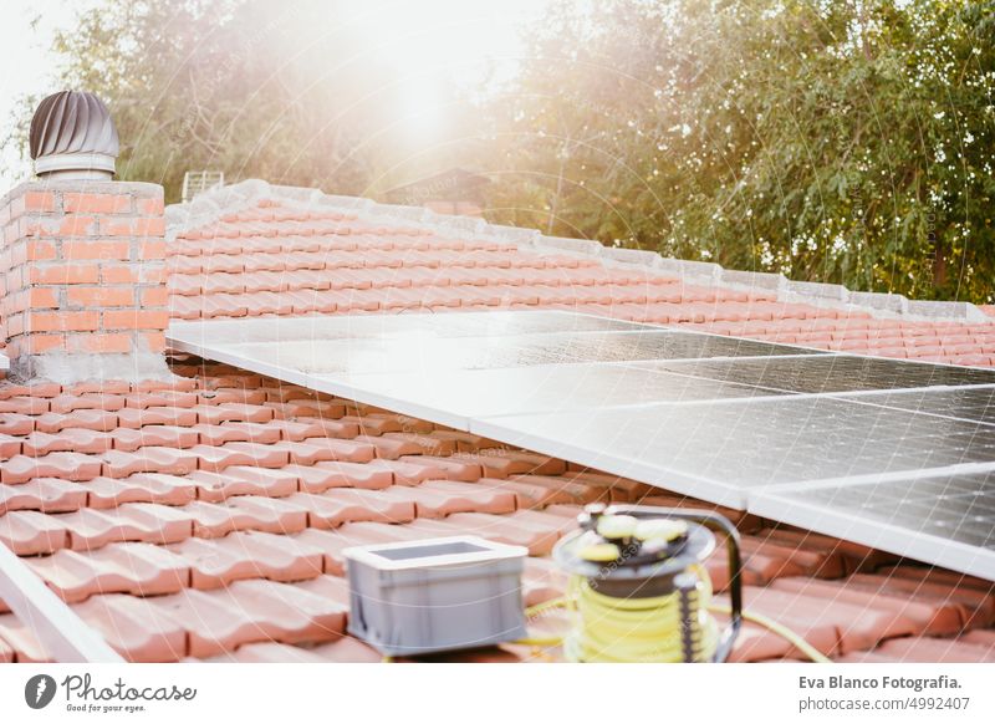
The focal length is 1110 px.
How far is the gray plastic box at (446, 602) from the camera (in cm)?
214.5
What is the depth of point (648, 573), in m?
2.05
